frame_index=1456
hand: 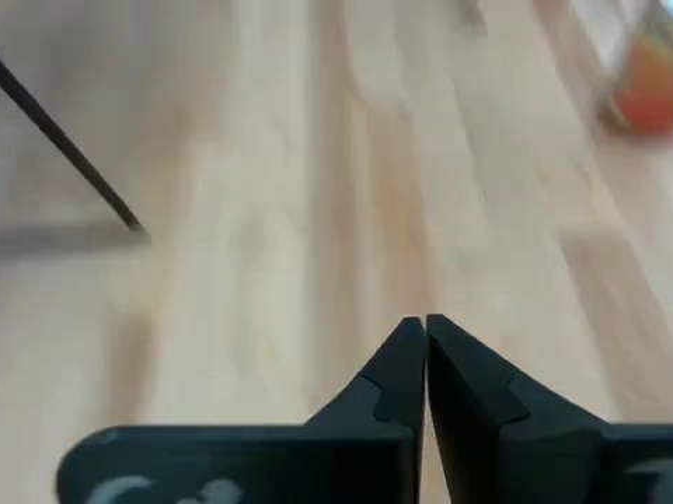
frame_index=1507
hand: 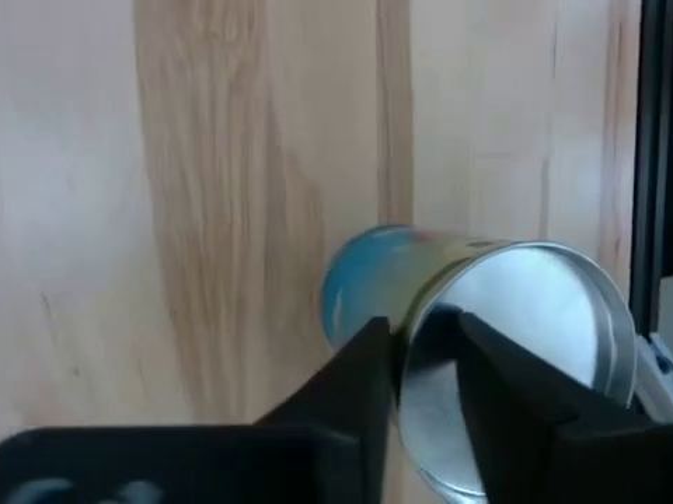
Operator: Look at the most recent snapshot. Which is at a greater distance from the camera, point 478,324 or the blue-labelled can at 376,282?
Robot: blue-labelled can at 376,282
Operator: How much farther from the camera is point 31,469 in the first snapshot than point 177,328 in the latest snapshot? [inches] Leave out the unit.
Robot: 3.3
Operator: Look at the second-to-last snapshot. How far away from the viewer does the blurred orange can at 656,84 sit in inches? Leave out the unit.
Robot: 11.3
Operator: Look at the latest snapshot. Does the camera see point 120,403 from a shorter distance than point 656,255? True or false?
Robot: True
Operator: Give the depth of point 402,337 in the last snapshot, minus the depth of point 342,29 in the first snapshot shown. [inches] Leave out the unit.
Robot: -13.4
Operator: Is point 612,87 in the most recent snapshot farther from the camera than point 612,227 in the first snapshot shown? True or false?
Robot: False
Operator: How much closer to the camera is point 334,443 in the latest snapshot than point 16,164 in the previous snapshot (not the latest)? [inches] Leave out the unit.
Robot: 13.8
